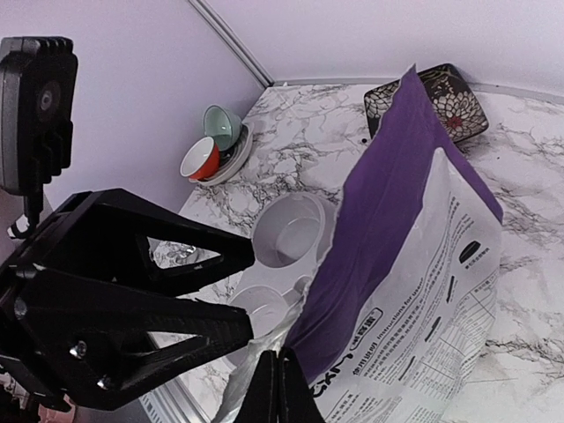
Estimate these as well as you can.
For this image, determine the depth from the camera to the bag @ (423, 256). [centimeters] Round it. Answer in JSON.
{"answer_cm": 13}

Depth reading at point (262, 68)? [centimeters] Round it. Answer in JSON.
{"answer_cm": 84}

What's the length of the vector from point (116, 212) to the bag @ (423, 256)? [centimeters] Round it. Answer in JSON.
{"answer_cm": 14}

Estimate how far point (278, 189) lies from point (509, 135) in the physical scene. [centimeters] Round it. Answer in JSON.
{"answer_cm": 43}

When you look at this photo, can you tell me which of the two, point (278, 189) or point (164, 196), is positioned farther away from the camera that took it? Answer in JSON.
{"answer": "point (164, 196)"}

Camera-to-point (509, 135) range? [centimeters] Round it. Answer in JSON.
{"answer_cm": 35}

